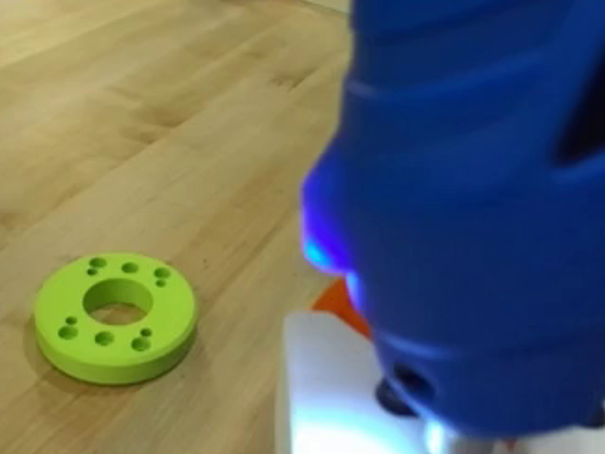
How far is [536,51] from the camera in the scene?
0.197 feet

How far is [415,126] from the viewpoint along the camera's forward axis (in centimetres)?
6.8

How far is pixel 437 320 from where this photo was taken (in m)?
0.076

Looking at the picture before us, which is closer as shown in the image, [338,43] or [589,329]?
[589,329]

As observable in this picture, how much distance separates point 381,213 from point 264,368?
0.310 metres

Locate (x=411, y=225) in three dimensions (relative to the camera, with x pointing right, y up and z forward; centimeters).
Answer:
(1.1, 0.0, 7.1)

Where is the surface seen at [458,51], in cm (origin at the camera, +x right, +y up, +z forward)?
(1.4, 1.6, 6.4)

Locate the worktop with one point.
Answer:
(36, 107)

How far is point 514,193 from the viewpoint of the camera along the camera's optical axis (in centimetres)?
6.4

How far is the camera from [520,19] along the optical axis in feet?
0.198

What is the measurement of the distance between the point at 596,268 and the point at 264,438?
0.290 m

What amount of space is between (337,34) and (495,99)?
0.737 m

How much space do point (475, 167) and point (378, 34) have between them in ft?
0.057

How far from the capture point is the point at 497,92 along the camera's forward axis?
6.3 centimetres

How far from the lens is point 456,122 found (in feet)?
0.216

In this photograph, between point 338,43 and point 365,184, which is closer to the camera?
point 365,184

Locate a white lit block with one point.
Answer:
(411, 443)

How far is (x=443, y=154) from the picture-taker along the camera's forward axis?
67 mm
